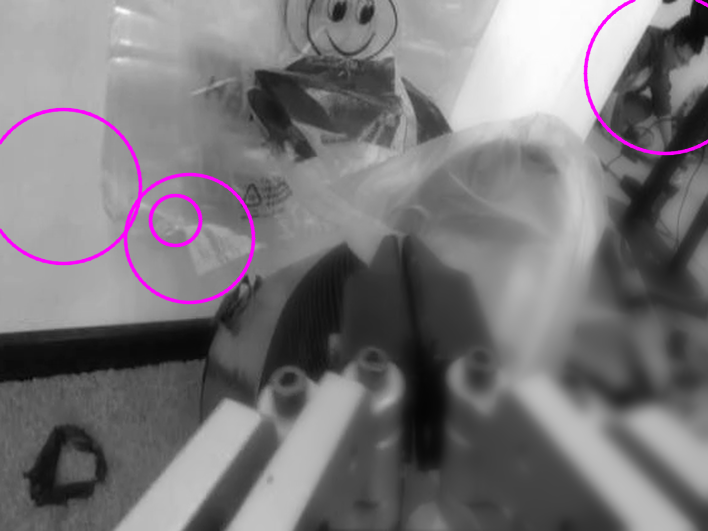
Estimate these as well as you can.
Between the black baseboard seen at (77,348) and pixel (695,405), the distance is 1016 millimeters.
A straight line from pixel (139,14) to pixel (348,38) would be 176 millimeters long.
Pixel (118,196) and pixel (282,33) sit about 161 millimeters from each other.
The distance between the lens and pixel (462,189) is 165 millimeters.
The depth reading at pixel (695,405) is 766 millimeters.
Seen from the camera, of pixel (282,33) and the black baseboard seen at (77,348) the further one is the black baseboard seen at (77,348).
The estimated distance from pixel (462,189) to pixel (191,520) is 135 millimeters.
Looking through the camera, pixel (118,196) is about 325 millimeters away.
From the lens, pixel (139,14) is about 275 millimeters away.
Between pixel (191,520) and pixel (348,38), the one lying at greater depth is pixel (348,38).
